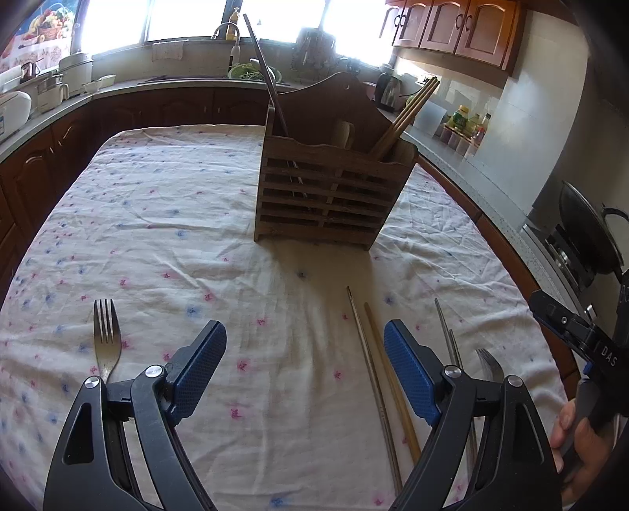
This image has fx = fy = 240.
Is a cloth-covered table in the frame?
yep

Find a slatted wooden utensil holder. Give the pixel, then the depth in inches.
x=330, y=188, 8.8 in

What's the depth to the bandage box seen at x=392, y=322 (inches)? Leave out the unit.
bandage box not visible

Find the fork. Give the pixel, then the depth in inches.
x=105, y=337, 5.5 in

